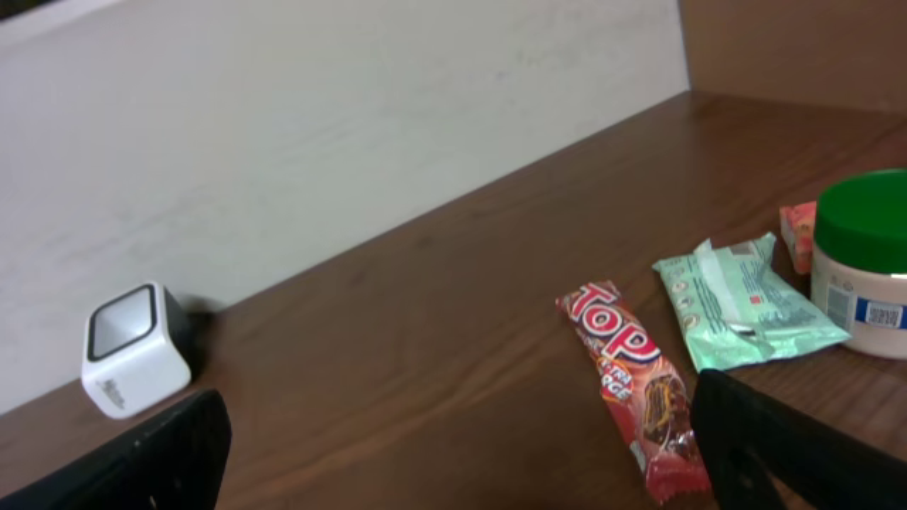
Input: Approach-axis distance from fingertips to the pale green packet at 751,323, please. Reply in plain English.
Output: The approach-axis offset between the TCP and the pale green packet at 751,323 is 13.9 centimeters.
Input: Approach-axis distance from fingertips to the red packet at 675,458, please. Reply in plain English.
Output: The approach-axis offset between the TCP and the red packet at 675,458 is 7.3 centimeters.
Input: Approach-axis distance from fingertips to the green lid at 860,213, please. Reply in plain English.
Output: The approach-axis offset between the TCP and the green lid at 860,213 is 13.4 centimeters.
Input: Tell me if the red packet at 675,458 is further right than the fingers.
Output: yes
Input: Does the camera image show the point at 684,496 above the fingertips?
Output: No.
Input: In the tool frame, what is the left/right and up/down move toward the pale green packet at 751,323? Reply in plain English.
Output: The alignment correction needed for the pale green packet at 751,323 in gripper coordinates is 16.3 centimeters to the right and 6.7 centimeters down.
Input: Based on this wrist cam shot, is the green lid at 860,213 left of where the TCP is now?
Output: no
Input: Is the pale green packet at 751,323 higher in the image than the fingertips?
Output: Yes.
